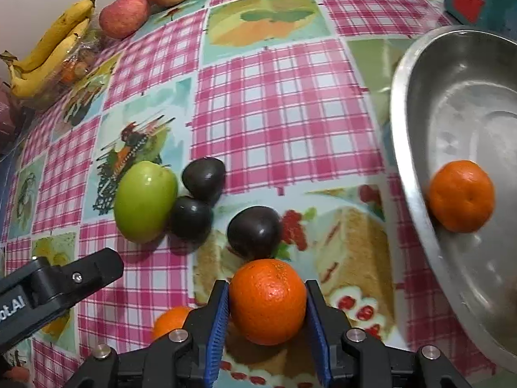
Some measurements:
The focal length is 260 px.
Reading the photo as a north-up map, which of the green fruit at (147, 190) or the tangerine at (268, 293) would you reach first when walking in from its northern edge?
the green fruit
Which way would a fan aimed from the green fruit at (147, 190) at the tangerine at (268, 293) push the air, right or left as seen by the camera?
right
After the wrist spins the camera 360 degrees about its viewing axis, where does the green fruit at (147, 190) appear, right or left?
left
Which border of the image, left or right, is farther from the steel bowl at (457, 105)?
left
